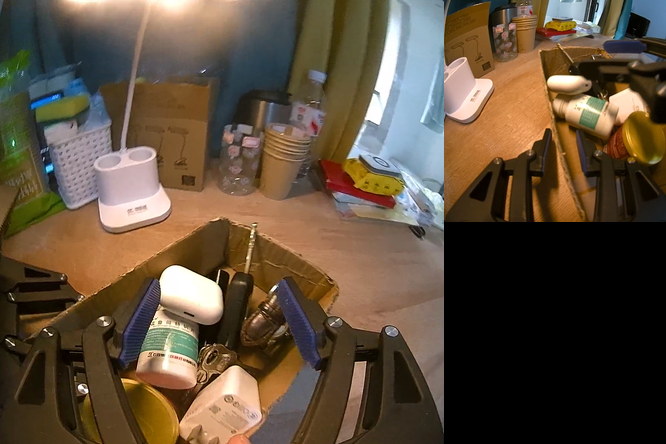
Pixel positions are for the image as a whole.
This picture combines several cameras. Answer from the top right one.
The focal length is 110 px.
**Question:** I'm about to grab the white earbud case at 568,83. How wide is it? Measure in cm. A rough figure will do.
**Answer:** 2 centimeters.

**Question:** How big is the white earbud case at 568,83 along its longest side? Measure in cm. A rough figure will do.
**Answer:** 5 centimeters.

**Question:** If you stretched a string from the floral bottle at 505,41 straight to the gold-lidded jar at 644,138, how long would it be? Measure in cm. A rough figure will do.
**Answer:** 31 centimeters.

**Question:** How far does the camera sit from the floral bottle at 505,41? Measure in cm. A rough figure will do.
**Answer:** 21 centimeters.

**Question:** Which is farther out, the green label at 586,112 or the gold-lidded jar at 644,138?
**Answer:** The green label.

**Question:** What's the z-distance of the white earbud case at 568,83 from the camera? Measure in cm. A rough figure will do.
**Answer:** 12 centimeters.

